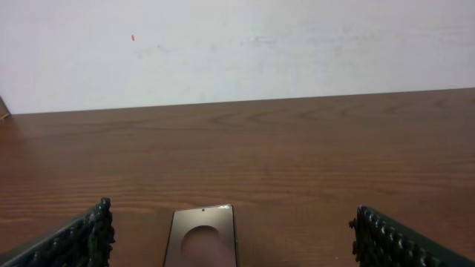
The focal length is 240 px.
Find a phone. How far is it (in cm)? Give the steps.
Pixel: (202, 247)
Opposite edges: (169, 235), (235, 235)
Size in the image = 235 - 169 = 66 px
True size ~ 7.8 cm
Depth = focal length * true size / size in the image = 240 * 7.8 / 66 = 28.4 cm
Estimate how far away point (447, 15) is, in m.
0.55
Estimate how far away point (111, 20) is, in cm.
51.2
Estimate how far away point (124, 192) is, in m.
0.35
